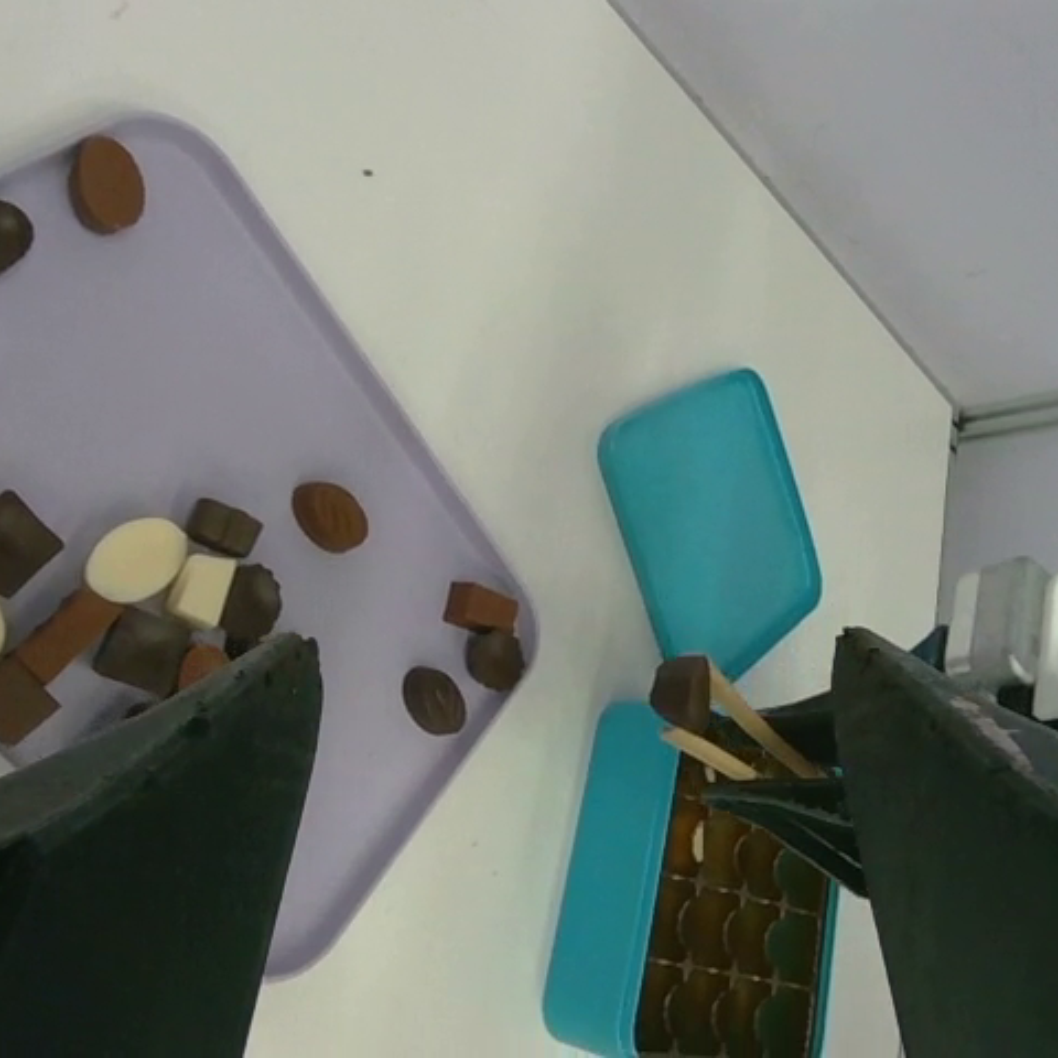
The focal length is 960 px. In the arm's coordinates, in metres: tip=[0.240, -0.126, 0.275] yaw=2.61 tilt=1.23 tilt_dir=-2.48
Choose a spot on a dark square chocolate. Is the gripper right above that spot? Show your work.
Dark square chocolate: pixel (3, 545)
Where the gripper would land: (51, 684)
Error right in the image ≈ -0.018 m
Error up in the image ≈ 0.045 m
Image right, in the arm's axes = (cos(yaw), sin(yaw)) = (cos(2.61), sin(2.61)) = (-0.862, 0.507)
Image up, in the arm's axes = (-sin(yaw), cos(yaw)) = (-0.507, -0.862)
Move = error right × image right + error up × image up = -0.018 × (-0.862, 0.507) + 0.045 × (-0.507, -0.862) = (-0.007, -0.048) m
Target = tip + move = (0.240, -0.126) + (-0.007, -0.048) = (0.233, -0.174) m
Length of the move = √((-0.007)² + (-0.048)²) = 0.049 m
Lined up (within 0.02 m)? 0.049 ≥ 0.02, so no
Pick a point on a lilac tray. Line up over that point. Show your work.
Lilac tray: pixel (170, 384)
Where the gripper would land: (51, 684)
Error right in the image ≈ 0.039 m
Error up in the image ≈ 0.119 m
Image right, in the arm's axes = (cos(yaw), sin(yaw)) = (cos(2.61), sin(2.61)) = (-0.862, 0.507)
Image up, in the arm's axes = (-sin(yaw), cos(yaw)) = (-0.507, -0.862)
Move = error right × image right + error up × image up = 0.039 × (-0.862, 0.507) + 0.119 × (-0.507, -0.862) = (-0.094, -0.083) m
Target = tip + move = (0.240, -0.126) + (-0.094, -0.083) = (0.146, -0.209) m
Length of the move = √((-0.094)² + (-0.083)²) = 0.125 m
Lined up already (within 0.02 m)? 0.125 ≥ 0.02, so no
